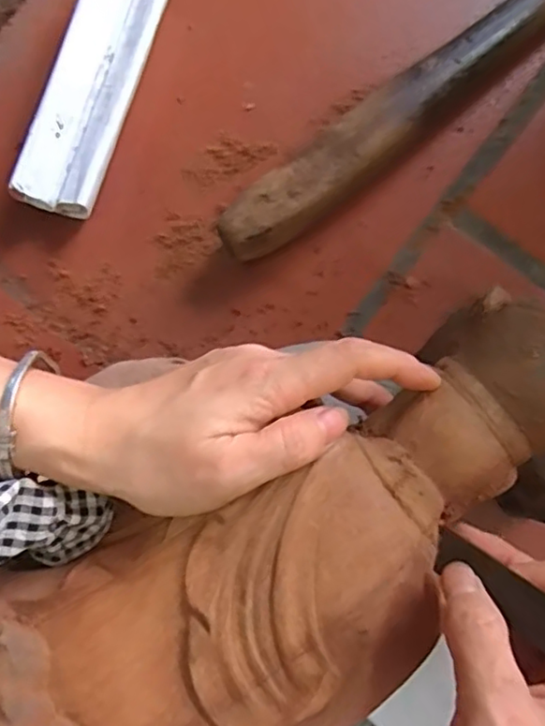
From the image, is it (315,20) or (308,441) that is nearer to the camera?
(308,441)

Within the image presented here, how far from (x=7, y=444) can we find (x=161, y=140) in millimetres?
354

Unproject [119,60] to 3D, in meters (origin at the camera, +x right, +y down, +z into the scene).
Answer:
(-0.129, -0.254, 0.525)

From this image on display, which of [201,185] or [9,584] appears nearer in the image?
[9,584]

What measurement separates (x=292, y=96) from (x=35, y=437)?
1.317ft

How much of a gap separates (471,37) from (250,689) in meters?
0.492

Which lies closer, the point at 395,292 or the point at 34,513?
the point at 34,513

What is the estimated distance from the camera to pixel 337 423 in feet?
0.882

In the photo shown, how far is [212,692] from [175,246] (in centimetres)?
34.6

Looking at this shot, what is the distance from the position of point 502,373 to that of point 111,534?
0.617ft

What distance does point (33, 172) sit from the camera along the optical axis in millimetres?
495

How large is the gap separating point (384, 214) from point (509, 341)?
0.274 metres

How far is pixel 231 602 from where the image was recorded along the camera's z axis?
0.867 feet

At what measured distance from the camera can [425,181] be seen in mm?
520

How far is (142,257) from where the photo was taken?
516 millimetres

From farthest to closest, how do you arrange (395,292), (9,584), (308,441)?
(395,292) > (9,584) > (308,441)

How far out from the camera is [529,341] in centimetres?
26.6

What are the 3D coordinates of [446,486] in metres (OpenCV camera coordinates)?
(0.077, 0.054, 0.276)

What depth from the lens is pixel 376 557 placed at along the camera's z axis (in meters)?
0.264

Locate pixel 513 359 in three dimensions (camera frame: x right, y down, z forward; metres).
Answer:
(0.105, -0.002, 0.269)

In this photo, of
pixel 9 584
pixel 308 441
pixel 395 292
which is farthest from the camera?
pixel 395 292

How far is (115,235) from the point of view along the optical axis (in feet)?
1.701

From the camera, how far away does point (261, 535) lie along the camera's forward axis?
0.875 ft
